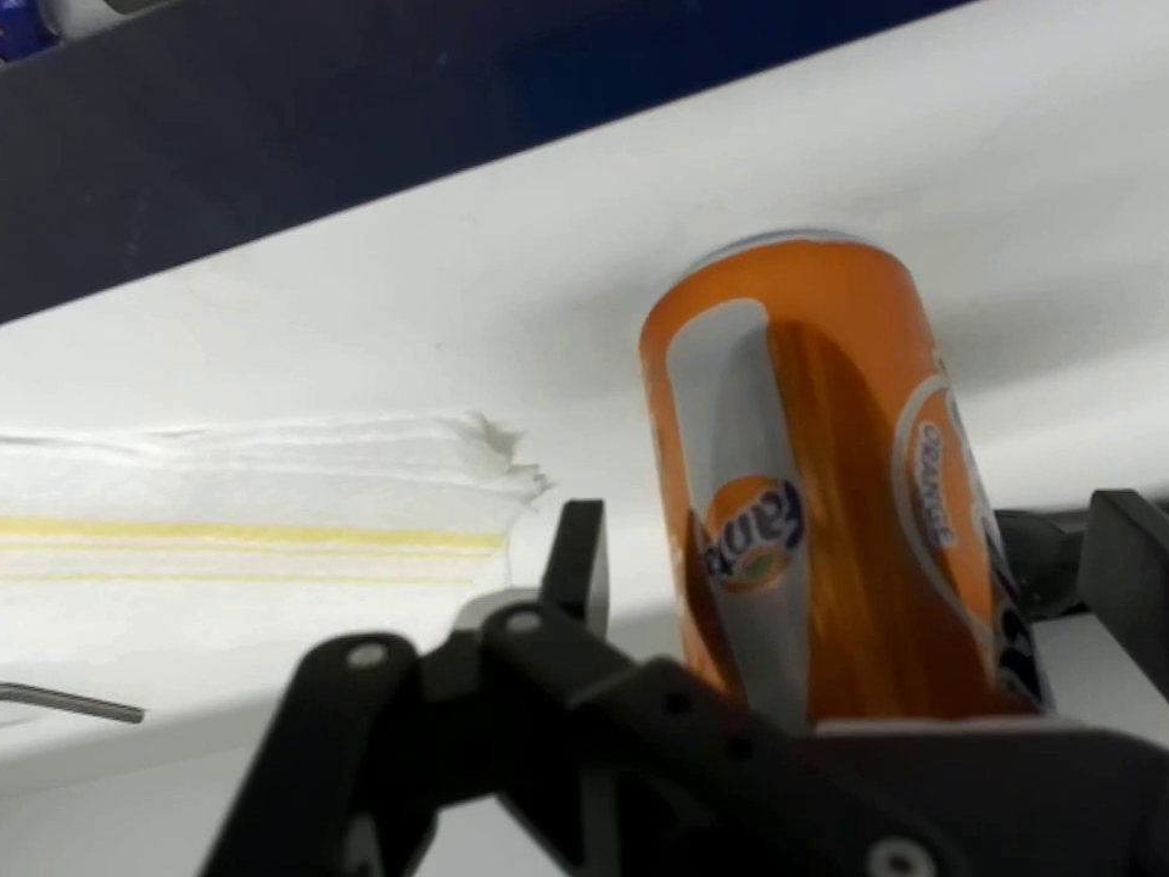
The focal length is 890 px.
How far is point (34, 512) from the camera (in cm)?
20.5
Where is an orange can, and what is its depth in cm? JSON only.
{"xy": [850, 619], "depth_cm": 12.9}
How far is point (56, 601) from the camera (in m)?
0.254
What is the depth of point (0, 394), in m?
0.168
